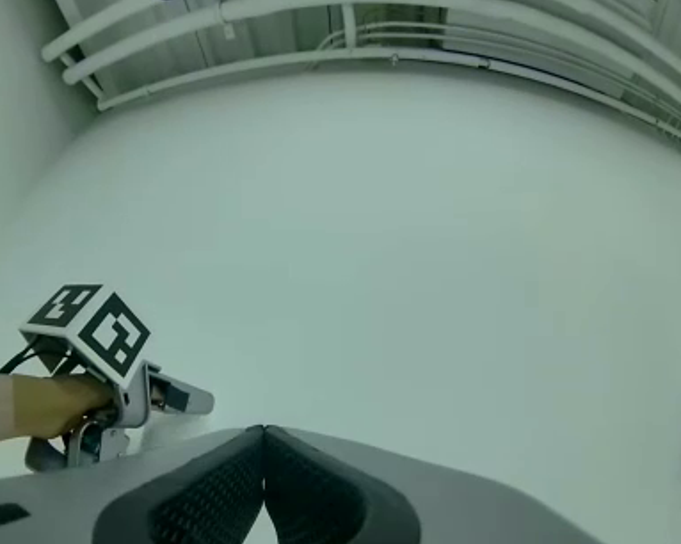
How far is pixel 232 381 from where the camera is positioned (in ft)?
1.137

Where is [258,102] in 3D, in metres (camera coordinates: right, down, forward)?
(-0.274, -0.646, 0.900)

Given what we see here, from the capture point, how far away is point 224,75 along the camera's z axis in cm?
102.7

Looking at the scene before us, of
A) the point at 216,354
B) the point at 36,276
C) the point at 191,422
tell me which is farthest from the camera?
the point at 36,276

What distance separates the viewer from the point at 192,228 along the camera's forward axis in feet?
1.718

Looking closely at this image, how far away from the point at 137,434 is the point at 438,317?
50.0 centimetres

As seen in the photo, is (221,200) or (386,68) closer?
(221,200)

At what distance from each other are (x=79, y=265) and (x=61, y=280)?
0.062 meters

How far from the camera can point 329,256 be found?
0.483 m

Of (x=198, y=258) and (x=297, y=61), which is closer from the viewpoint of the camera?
(x=198, y=258)

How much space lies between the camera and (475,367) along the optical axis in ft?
1.252

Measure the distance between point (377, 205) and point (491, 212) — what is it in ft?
0.811

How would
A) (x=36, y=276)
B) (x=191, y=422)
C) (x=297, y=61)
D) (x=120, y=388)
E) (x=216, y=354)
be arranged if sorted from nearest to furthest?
(x=120, y=388), (x=191, y=422), (x=216, y=354), (x=36, y=276), (x=297, y=61)

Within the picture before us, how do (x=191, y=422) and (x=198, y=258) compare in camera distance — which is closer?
(x=191, y=422)

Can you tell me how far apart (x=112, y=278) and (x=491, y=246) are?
0.778m

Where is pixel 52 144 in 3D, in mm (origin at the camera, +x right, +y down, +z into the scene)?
(-1393, -720, 814)

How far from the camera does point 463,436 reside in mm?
324

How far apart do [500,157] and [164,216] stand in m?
0.886

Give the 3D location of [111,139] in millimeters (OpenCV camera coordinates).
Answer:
(-957, -626, 851)

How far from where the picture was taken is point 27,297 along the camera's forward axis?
0.398 metres

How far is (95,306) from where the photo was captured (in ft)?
0.516

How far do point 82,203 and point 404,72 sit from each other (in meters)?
1.350

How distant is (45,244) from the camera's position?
505mm
